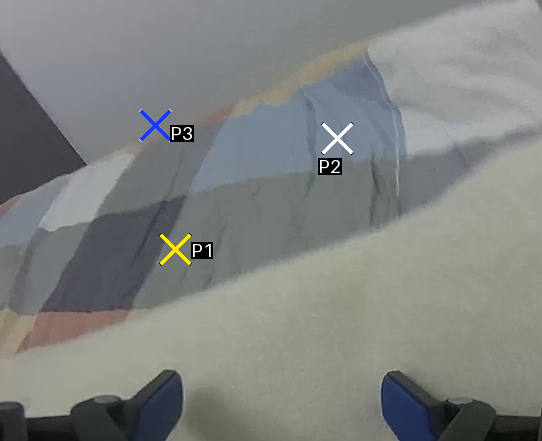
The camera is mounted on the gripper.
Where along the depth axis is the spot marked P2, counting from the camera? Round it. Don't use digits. Forty-three centimetres
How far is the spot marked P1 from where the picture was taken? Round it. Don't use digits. Forty-three centimetres
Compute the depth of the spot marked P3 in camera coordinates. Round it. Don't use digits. One hundred twenty-seven centimetres
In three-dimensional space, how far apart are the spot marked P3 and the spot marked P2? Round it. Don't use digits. Ninety-five centimetres
